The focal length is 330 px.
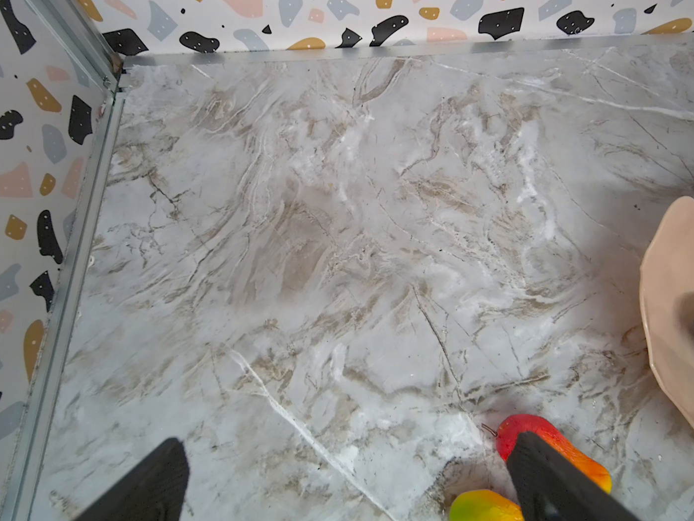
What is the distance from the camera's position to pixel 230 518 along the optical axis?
0.264 metres

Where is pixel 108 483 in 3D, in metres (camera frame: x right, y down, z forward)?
(-0.195, 0.170, 0.274)

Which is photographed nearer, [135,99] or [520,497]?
[520,497]

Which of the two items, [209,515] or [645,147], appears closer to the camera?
[209,515]

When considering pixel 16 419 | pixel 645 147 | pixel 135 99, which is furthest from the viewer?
pixel 135 99

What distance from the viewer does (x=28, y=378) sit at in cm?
34.4

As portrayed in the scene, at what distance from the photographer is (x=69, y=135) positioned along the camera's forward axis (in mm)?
413

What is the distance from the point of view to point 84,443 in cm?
28.4

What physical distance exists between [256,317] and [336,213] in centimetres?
12.7

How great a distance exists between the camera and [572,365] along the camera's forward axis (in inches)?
11.73

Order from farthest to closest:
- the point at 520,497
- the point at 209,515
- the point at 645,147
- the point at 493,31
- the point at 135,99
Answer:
1. the point at 493,31
2. the point at 135,99
3. the point at 645,147
4. the point at 209,515
5. the point at 520,497

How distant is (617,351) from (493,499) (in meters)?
0.174

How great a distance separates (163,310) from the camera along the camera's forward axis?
1.057 ft

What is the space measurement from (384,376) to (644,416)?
222mm

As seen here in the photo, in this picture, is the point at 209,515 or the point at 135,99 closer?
the point at 209,515

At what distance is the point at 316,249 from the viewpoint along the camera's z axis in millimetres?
341

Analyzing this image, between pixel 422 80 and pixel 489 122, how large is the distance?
95mm

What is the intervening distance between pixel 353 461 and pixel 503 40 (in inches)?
20.36

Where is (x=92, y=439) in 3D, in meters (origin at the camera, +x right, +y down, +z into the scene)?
(-0.216, 0.142, 0.285)

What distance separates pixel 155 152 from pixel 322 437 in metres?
0.337

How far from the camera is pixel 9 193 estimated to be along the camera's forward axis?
33.8 centimetres

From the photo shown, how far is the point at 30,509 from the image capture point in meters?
0.272

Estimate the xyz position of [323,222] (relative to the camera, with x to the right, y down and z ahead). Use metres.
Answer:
(-0.024, -0.036, 0.351)
